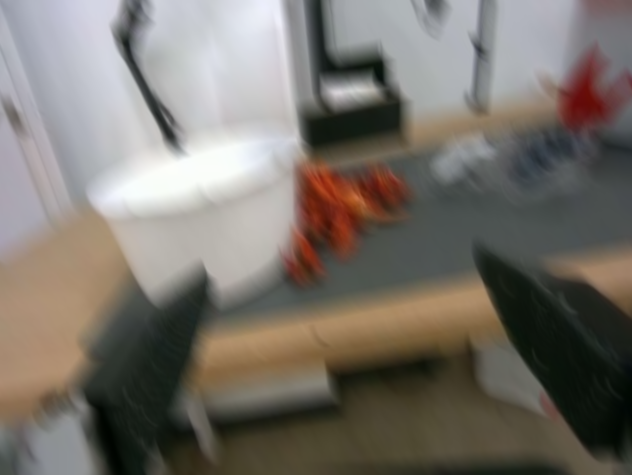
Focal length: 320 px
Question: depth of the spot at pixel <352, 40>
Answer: 2.829 m

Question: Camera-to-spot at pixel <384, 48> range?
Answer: 2.850 m

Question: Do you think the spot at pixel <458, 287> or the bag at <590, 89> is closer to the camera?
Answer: the spot at pixel <458, 287>

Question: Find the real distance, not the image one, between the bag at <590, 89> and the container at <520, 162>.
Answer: 0.191 m

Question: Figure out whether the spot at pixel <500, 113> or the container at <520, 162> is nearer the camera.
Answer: the container at <520, 162>

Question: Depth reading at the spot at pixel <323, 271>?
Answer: 0.333 m

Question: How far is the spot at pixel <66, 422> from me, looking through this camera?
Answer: 0.061 m

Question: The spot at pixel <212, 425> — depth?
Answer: 1.187 m

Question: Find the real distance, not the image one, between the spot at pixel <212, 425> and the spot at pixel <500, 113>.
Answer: 1.198 m

